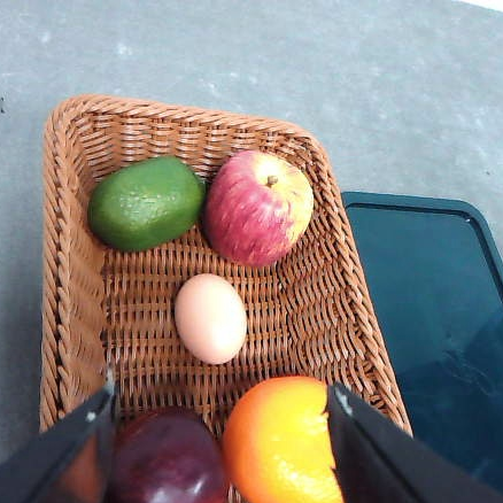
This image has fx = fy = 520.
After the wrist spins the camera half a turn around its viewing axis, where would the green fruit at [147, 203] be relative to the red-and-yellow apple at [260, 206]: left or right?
Right.

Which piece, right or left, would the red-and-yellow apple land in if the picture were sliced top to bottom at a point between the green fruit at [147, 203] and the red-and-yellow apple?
Right.

